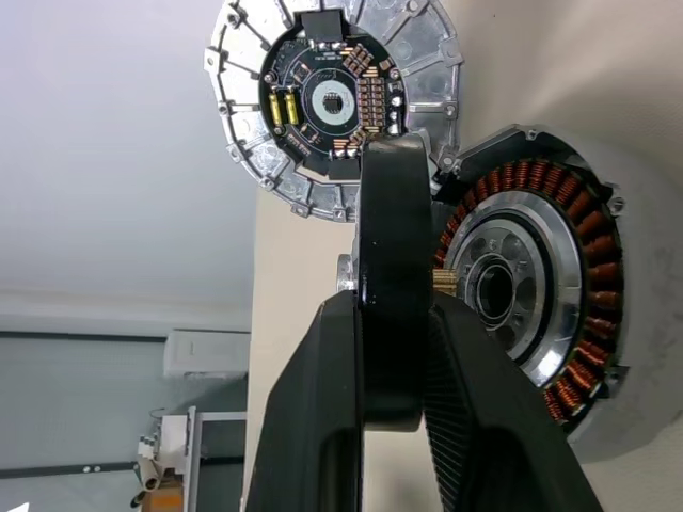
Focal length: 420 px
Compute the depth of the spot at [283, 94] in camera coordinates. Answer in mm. 151 mm
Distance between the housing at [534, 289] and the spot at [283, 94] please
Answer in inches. 4.2 in
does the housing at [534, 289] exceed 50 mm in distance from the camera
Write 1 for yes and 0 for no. 1
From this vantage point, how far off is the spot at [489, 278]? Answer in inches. 5.3 in
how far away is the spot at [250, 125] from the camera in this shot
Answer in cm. 15.7 cm
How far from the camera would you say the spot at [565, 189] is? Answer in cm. 10.8 cm
